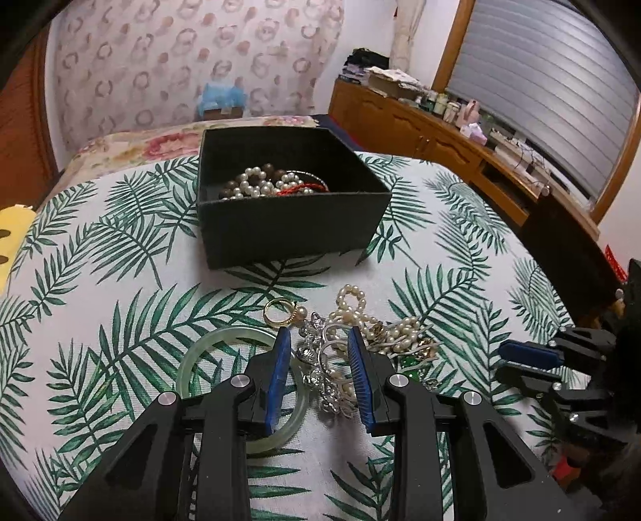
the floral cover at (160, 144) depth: 82 centimetres
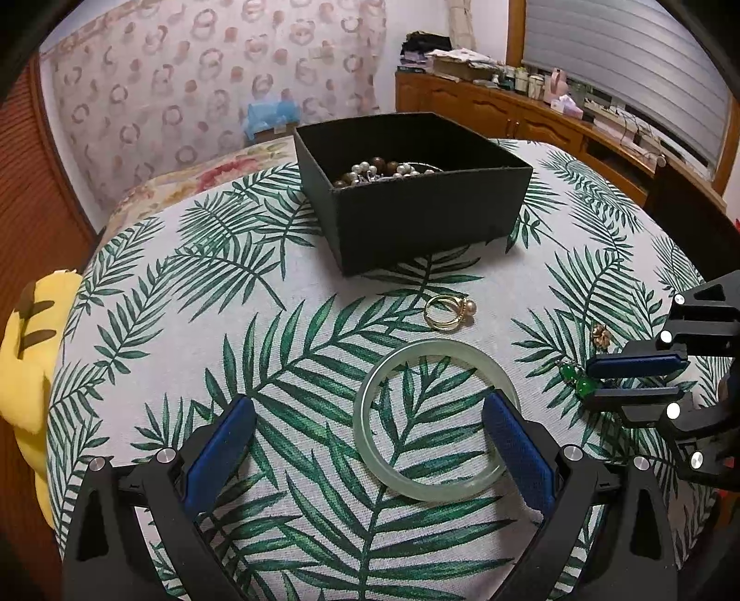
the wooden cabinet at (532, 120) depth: 97 centimetres
